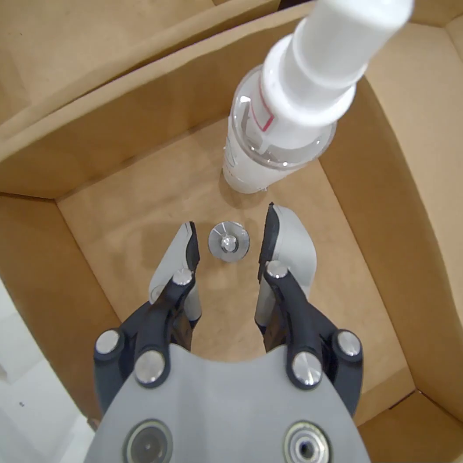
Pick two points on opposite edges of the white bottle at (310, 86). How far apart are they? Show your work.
Physical span: about 2.7 cm
Edges: (265, 58), (347, 109)
Span in the image = sqrt((347 - 265)^2 + (109 - 58)^2) = 97 px
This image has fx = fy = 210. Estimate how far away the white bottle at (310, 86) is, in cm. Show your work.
Distance from the camera = focal length * physical span / span in the image = 210 * 2.7 / 97 = 5.8 cm
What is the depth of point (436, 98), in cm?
13.6
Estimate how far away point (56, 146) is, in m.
0.11
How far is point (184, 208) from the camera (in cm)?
16.7
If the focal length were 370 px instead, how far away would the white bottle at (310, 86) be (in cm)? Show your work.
Distance from the camera = focal length * physical span / span in the image = 370 * 2.7 / 97 = 10.3 cm
